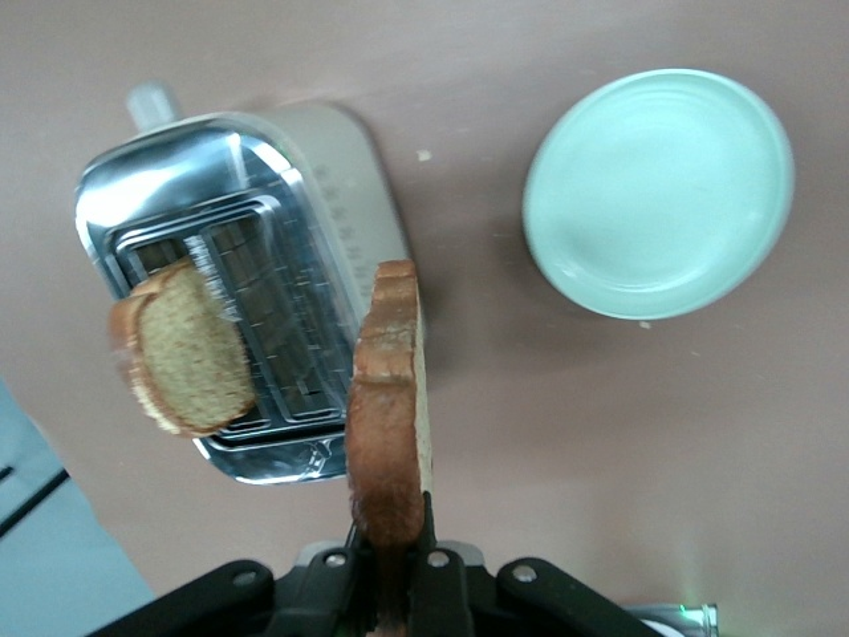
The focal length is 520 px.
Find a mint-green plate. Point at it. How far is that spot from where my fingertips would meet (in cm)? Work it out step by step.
Where the fingertips would meet: at (396, 518), depth ≈ 16.4 cm
Mint-green plate: at (658, 191), depth ≈ 41.8 cm
Forward = object depth − fingertip depth = 41.8 − 16.4 = 25.4 cm
Right of the fingertips ≈ 19.8 cm
Down from the fingertips ≈ -17.1 cm
Distance = √(forward² + right² + down²) = √(25.4² + 19.8² + (-17.1)²) = 36.5 cm
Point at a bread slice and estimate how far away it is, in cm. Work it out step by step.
Position in the image: (181, 354)
Edge pixels: (138, 286), (225, 426)
Apparent span = √((225 − 138)² + (426 − 286)²) = 165 px
Actual span ≈ 10.2 cm
Distance from the camera = focal length × actual span ÷ apparent span = 520 × 10.2 ÷ 165 = 32.1 cm
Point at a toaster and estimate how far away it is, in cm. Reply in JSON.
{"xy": [272, 198], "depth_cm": 28.1}
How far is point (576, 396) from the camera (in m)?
0.518
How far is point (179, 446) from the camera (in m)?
0.622
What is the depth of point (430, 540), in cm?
13.1
